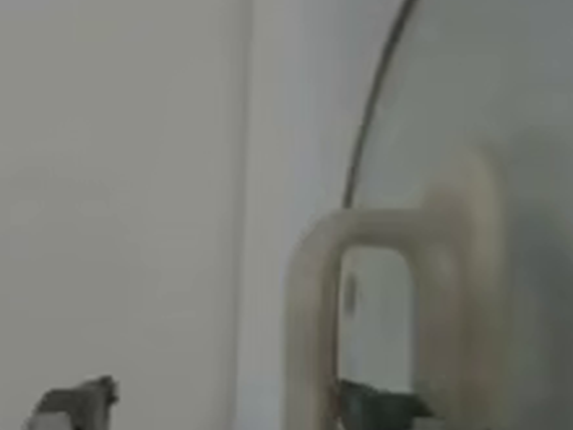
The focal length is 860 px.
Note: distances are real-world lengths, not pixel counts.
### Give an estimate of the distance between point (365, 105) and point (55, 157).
23.0 centimetres

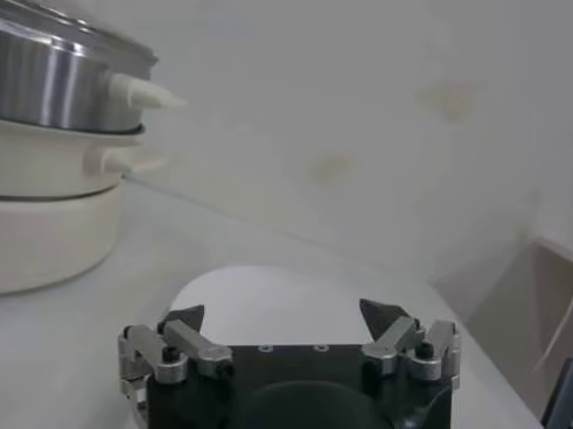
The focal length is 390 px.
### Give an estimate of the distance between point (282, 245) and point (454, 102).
38.4 centimetres

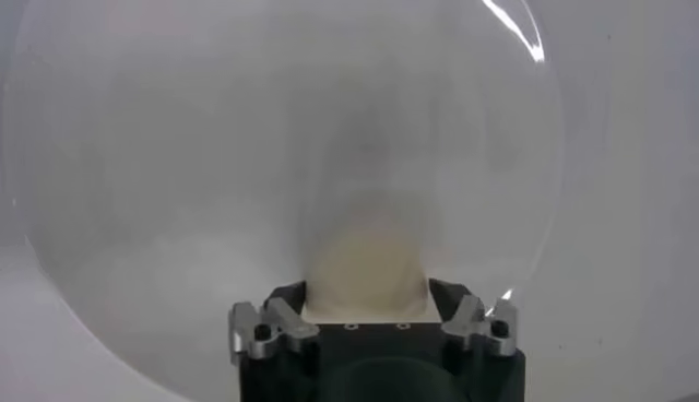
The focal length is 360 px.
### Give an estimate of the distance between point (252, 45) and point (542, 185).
20.7 centimetres

